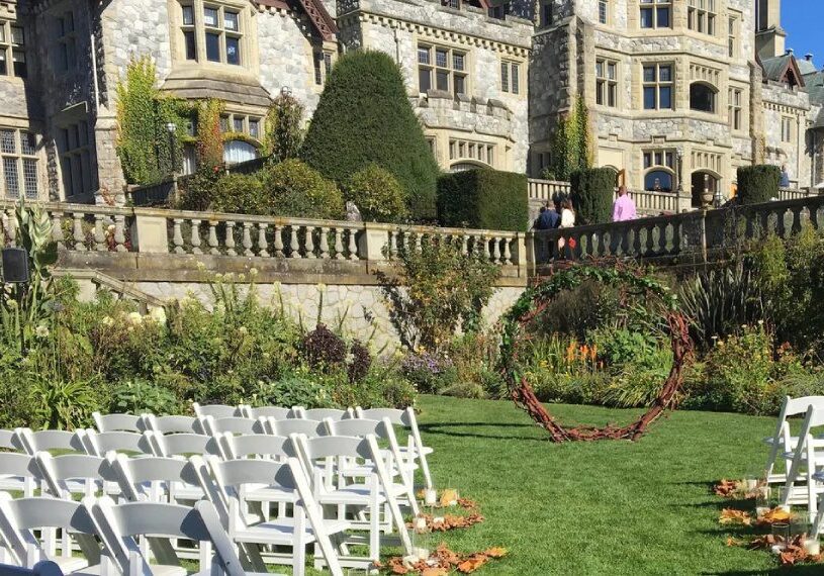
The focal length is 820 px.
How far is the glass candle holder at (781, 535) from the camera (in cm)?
492.2
